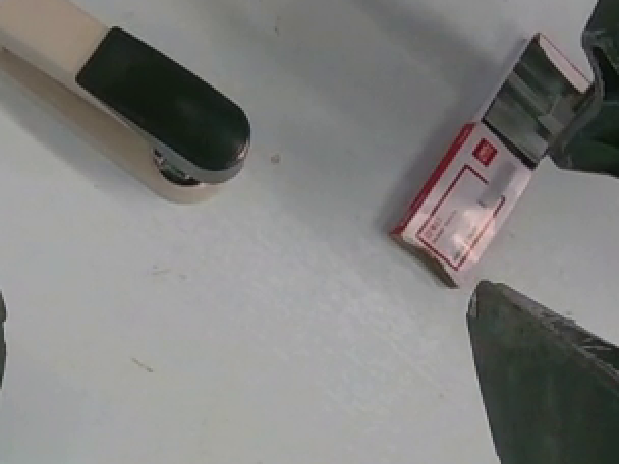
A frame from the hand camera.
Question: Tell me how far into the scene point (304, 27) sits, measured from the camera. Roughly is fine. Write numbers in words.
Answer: thirty-six centimetres

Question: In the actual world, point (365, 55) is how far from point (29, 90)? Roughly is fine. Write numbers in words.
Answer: fifteen centimetres

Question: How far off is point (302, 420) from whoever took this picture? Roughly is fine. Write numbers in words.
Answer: thirty-five centimetres

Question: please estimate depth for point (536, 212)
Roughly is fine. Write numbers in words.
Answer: forty centimetres

